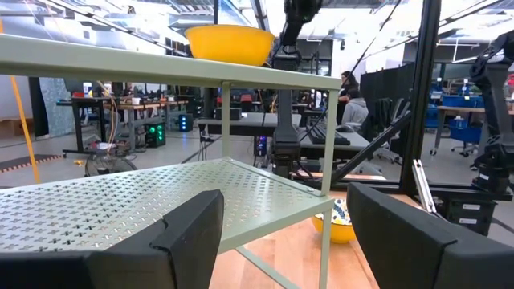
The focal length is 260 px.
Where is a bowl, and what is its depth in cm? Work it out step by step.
Position in the image: (226, 43)
Opposite edges: (187, 37), (271, 48)
Span in pixels = sqrt((271 - 187)^2 + (48 - 37)^2) = 85 px
True span: about 10.9 cm
Depth = focal length * true span / span in pixels = 260 * 10.9 / 85 = 33.3 cm
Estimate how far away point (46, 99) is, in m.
3.628
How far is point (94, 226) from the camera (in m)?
0.216
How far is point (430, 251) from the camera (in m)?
0.061
